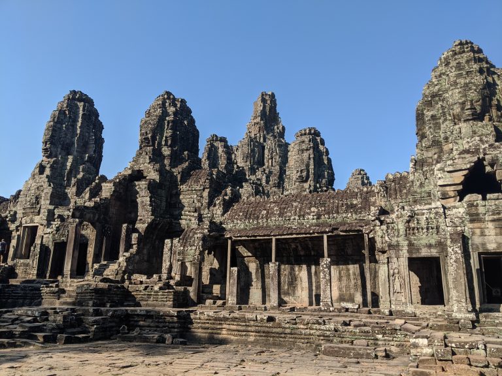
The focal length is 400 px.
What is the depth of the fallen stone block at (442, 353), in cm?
744.9
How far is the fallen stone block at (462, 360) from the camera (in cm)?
724.6
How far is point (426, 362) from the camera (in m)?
7.371
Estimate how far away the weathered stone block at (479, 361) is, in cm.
706.2
